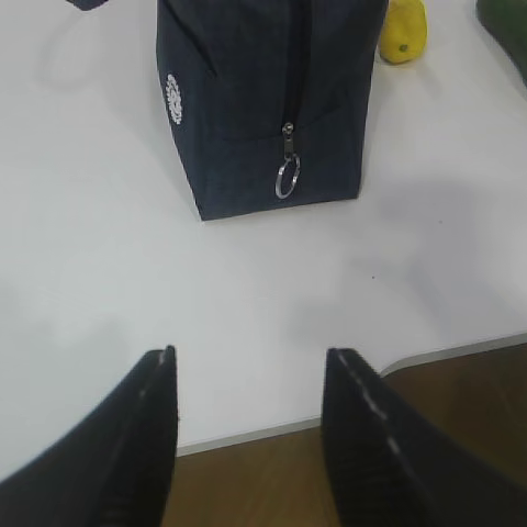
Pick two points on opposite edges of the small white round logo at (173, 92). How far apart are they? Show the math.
Actual size ≈ 3.7 cm
Opposite edges: (170, 73), (178, 124)
Apparent size = √((178 - 170)² + (124 - 73)²) = 52 px
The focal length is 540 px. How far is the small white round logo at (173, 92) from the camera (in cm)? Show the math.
Depth = focal length · actual size / apparent size = 540 · 3.7 / 52 = 38.4 cm
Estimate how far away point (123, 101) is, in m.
0.479
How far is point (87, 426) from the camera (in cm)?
9.2
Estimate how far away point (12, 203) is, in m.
0.436
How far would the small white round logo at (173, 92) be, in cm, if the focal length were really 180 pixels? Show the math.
Depth = focal length · actual size / apparent size = 180 · 3.7 / 52 = 12.8 cm
